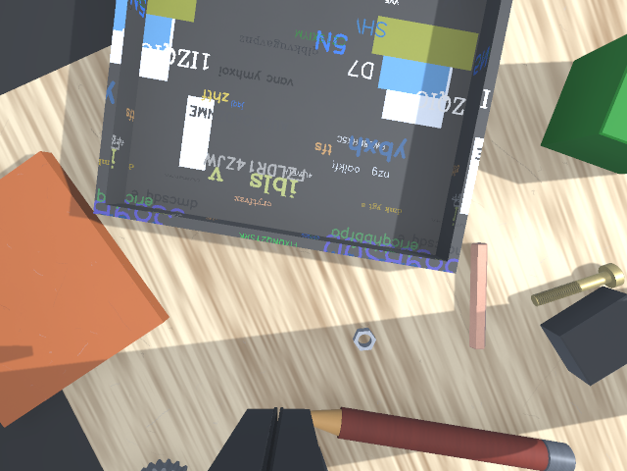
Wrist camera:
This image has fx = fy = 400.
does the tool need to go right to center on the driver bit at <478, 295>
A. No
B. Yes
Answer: B
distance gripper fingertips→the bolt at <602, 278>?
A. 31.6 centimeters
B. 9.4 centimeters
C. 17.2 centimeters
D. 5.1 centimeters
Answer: C
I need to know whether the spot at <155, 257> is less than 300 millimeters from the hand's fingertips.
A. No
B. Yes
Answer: B
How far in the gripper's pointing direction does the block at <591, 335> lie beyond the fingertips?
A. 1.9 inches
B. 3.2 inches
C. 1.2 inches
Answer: B
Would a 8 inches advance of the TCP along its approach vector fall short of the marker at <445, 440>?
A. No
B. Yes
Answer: A
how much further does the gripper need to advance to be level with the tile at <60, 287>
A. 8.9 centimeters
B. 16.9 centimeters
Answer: A
